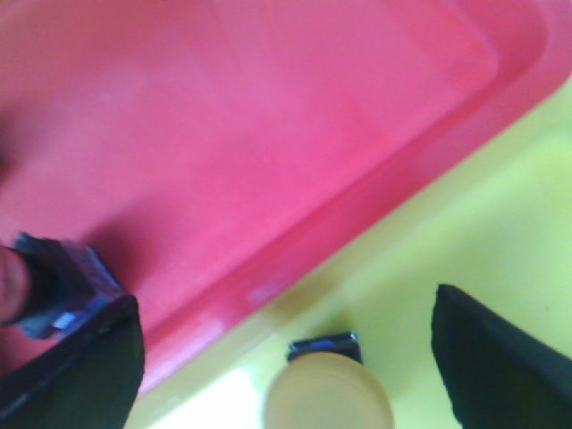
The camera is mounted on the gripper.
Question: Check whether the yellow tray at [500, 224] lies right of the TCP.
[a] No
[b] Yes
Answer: [b]

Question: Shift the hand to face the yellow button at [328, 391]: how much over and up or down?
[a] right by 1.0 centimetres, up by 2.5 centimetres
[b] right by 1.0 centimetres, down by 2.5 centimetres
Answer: [b]

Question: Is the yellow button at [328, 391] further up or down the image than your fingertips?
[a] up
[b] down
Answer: [b]

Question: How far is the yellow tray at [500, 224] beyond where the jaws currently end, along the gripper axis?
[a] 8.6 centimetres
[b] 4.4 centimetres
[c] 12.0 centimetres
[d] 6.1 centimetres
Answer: [a]

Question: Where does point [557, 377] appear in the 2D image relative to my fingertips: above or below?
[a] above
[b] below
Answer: [b]

